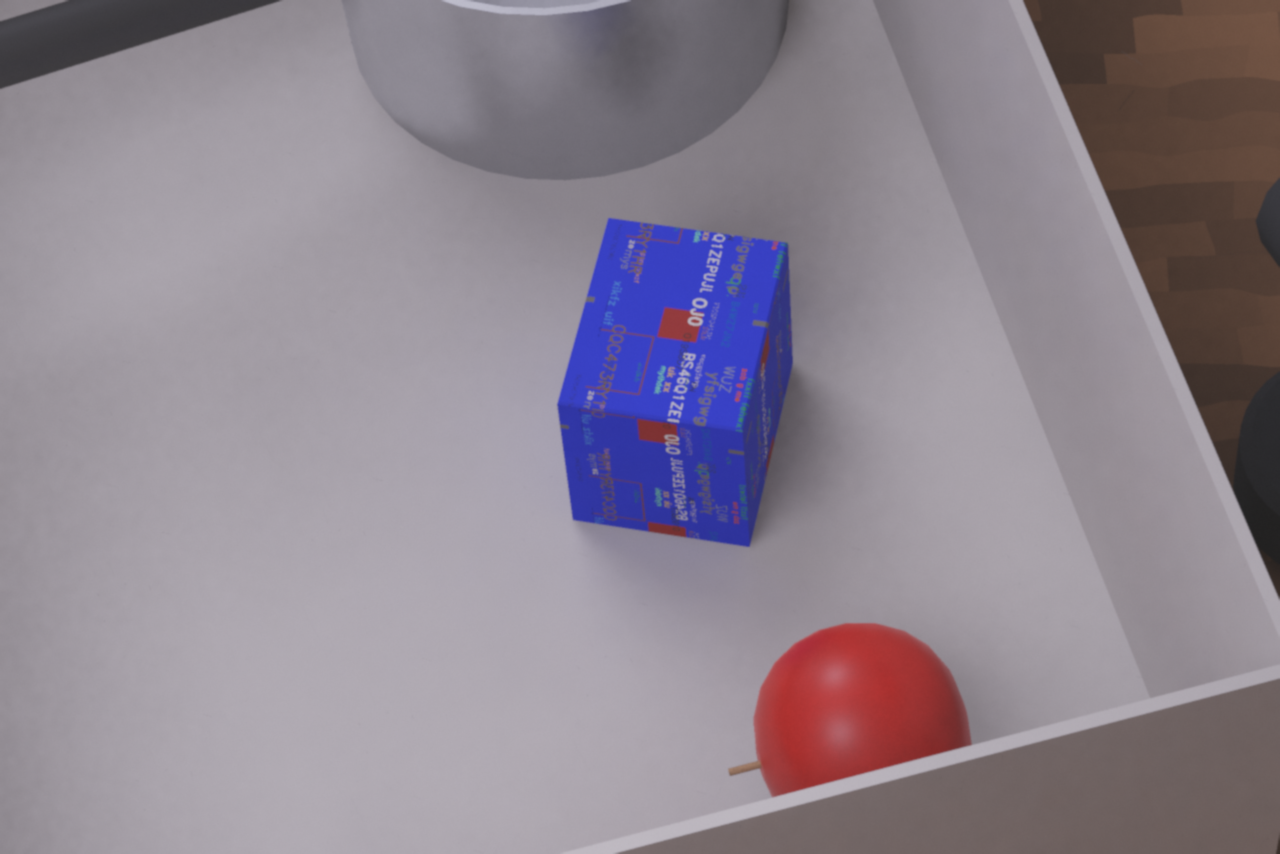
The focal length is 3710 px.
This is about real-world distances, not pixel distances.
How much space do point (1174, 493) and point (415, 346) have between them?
0.31 meters

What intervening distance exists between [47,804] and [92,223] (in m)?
0.24

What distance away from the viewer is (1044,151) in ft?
3.82

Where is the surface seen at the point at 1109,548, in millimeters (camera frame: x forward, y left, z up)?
(1213, -154, -40)

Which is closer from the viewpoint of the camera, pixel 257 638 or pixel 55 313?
pixel 257 638

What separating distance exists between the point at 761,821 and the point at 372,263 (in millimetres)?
381

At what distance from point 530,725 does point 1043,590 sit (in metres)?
0.18

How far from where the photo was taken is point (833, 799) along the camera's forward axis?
100.9 centimetres

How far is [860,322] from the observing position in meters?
1.30

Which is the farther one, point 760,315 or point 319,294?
point 319,294

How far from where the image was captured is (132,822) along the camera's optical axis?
3.952ft

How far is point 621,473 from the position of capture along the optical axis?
1.23 meters

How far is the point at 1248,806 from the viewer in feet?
3.54

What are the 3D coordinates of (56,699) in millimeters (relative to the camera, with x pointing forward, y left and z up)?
(1232, 194, -91)

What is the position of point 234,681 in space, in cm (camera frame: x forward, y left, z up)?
(123.2, 13.5, -8.5)

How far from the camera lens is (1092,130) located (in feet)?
4.41

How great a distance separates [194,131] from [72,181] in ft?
0.16

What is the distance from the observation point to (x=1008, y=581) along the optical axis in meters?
1.24

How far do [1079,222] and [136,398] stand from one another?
354 mm

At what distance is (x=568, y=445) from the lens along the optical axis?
122.0 centimetres
